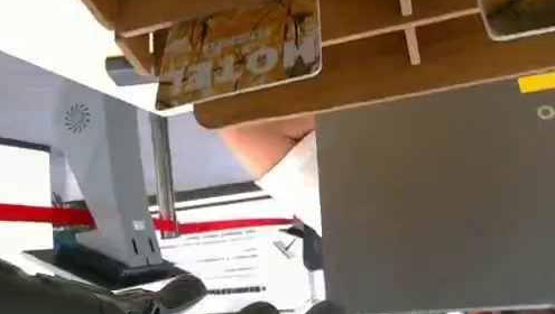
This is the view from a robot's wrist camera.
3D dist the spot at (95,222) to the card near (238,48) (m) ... 1.435
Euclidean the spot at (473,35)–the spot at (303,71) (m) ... 0.090
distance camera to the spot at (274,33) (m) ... 0.151
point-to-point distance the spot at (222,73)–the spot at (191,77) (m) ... 0.011
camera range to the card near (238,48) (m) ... 0.152
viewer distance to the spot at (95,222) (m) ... 1.460
